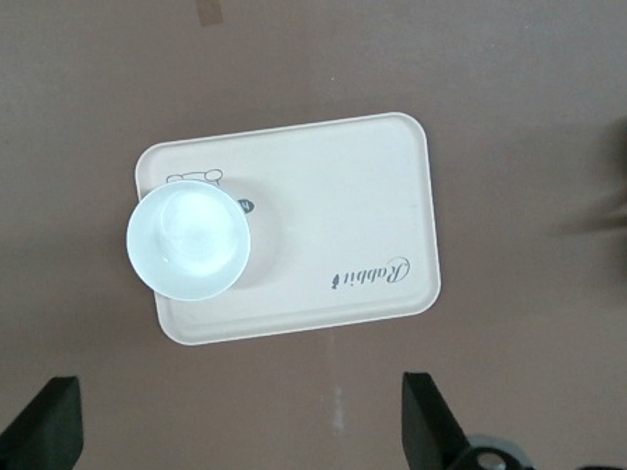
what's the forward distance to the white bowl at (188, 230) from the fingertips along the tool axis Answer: Moving straight along its axis, the tool tip reaches the level of the white bowl at (188, 230) after 396 mm.
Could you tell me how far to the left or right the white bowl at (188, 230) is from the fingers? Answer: With respect to the gripper tips, the lateral displacement of the white bowl at (188, 230) is 84 mm to the left.
